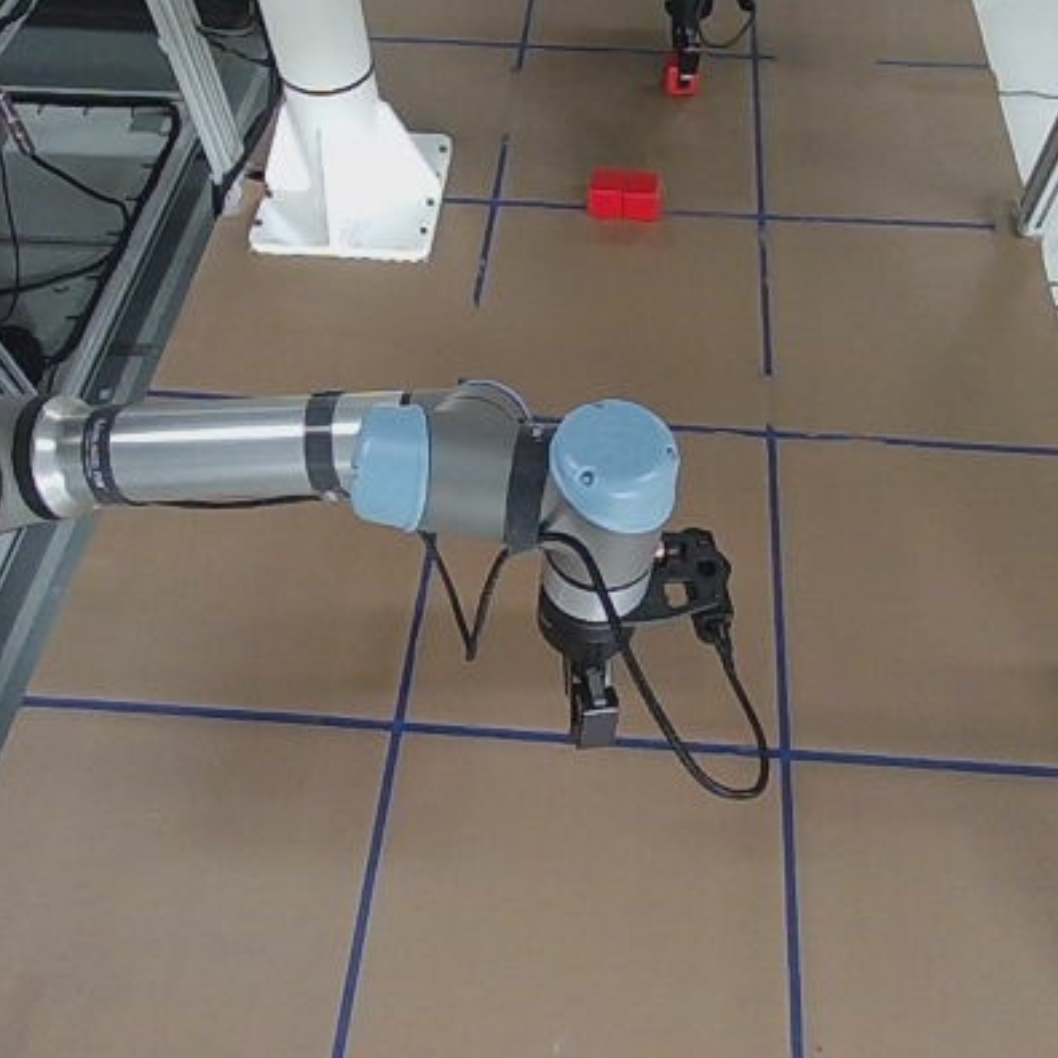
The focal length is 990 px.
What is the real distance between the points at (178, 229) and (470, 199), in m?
1.478
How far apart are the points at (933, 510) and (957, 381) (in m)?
0.209
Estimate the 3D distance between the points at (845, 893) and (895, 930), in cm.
5.3
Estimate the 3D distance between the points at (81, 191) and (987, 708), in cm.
246.4
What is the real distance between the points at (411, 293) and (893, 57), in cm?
95.4
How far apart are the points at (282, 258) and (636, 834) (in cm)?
92.3
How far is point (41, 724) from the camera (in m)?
1.025
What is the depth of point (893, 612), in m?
1.098
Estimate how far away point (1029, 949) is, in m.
0.906
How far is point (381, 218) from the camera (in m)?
1.437
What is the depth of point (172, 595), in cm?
111.0
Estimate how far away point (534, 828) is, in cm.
96.1
